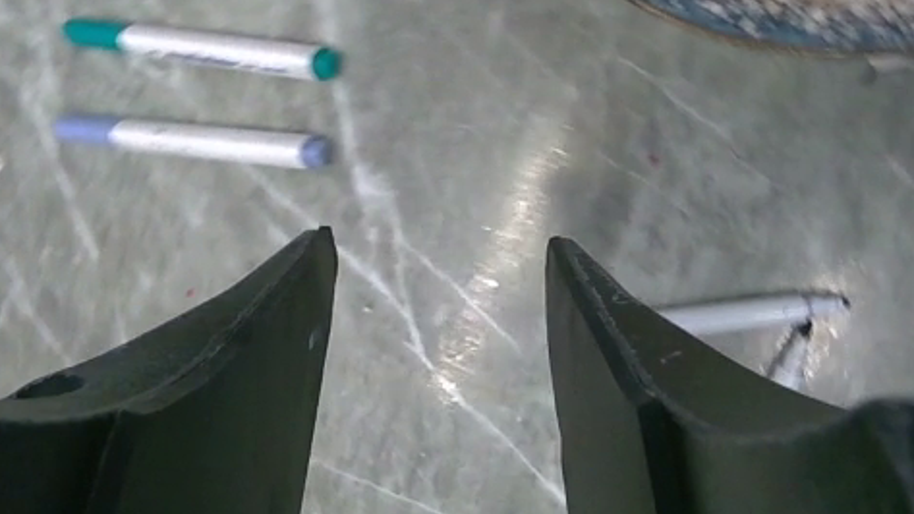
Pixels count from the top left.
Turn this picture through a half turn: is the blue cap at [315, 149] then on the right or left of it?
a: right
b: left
a
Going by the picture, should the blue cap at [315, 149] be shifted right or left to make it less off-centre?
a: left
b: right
b
